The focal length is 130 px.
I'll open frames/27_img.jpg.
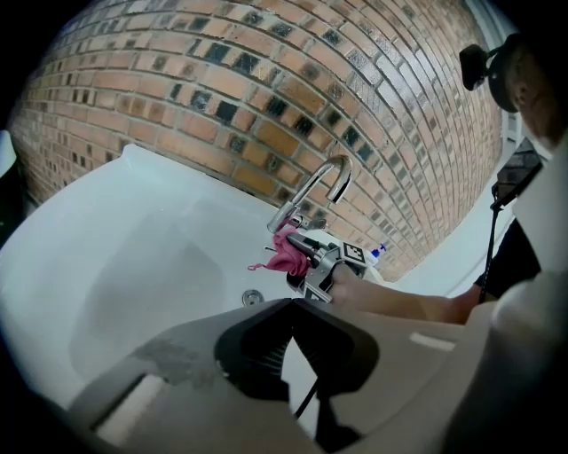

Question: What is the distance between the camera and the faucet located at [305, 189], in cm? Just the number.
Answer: 30.9

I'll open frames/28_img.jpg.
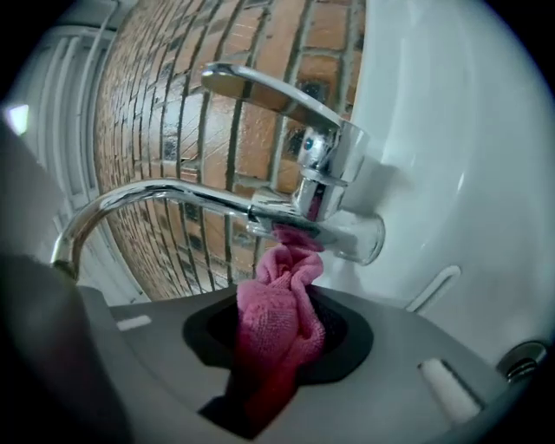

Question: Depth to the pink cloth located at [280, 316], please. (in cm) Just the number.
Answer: 6.6

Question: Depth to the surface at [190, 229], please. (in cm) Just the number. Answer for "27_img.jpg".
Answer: 27.2

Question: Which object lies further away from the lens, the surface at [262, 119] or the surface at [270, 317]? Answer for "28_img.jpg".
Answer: surface at [262, 119]

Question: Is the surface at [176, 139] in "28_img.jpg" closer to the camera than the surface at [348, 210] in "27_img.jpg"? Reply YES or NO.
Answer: YES

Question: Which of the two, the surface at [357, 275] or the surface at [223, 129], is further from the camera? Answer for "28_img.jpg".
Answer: surface at [223, 129]

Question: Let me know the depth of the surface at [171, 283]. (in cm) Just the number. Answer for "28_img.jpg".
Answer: 44.9

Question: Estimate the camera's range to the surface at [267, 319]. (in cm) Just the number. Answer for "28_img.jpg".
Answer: 6.2

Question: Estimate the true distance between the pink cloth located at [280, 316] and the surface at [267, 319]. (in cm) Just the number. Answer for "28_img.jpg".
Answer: 0.8

